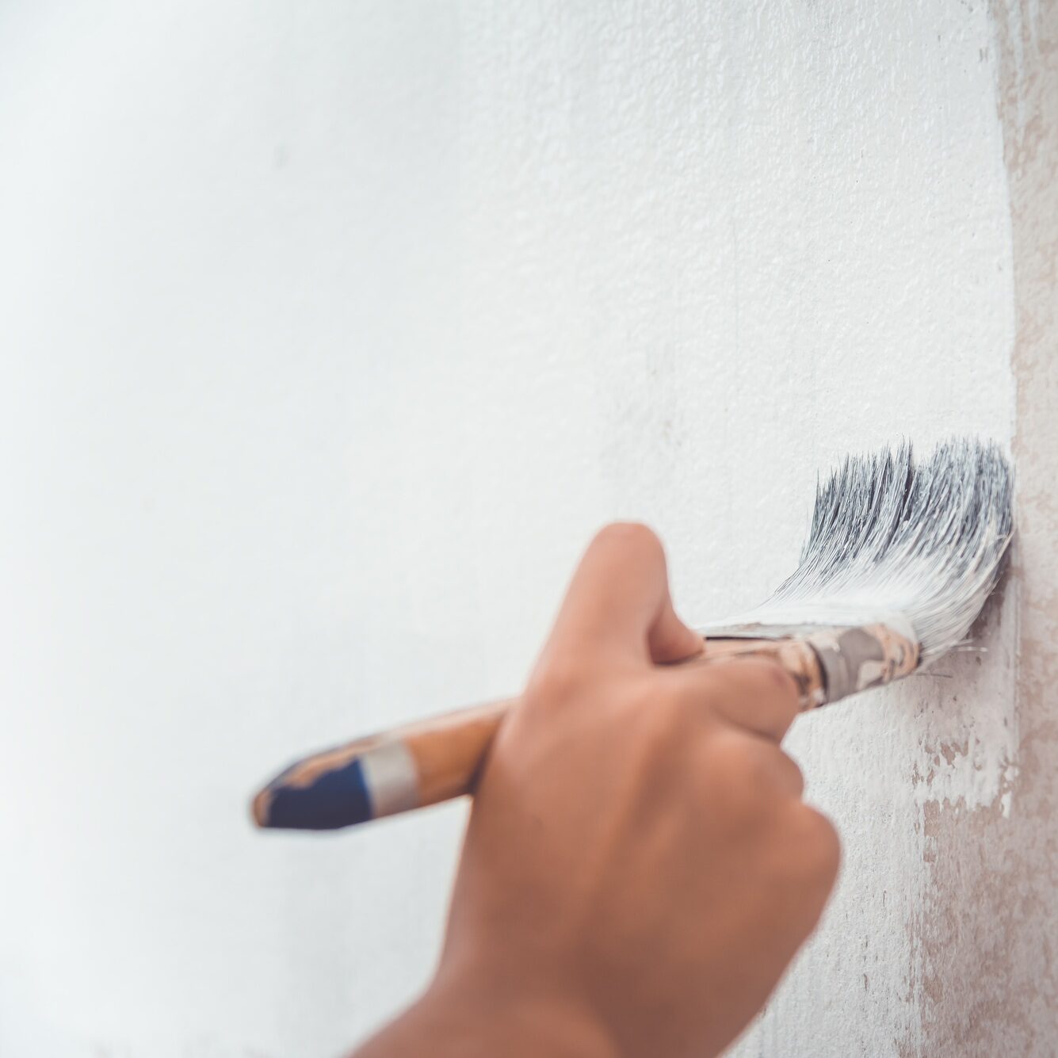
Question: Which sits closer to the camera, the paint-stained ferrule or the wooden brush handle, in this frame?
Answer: The wooden brush handle.

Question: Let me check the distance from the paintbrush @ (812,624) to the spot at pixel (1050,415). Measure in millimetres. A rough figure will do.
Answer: 97 mm.

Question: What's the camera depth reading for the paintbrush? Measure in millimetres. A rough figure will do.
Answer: 409 mm.

